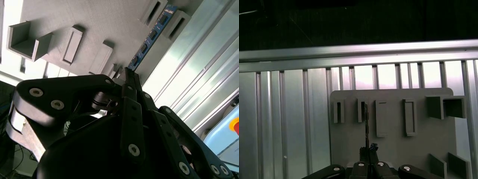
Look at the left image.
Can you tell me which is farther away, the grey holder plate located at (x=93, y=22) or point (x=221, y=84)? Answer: point (x=221, y=84)
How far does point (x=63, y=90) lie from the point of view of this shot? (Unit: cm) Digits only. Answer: 8.3
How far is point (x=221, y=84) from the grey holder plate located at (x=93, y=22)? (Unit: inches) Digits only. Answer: 9.3
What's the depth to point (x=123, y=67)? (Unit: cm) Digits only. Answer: 24.0
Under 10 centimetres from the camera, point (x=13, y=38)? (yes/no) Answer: no
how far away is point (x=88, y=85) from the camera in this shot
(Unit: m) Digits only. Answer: 0.097
